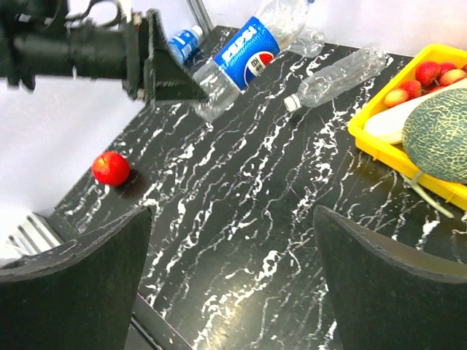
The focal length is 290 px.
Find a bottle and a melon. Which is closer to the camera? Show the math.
Bottle: pixel (365, 63), depth ≈ 57.0 cm
Melon: pixel (435, 127), depth ≈ 33.6 cm
Compare the depths: 33.6 < 57.0
Answer: melon
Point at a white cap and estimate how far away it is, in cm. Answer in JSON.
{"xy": [292, 103], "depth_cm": 58.0}
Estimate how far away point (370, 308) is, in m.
0.088
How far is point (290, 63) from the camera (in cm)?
70.0
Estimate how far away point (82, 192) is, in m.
0.702
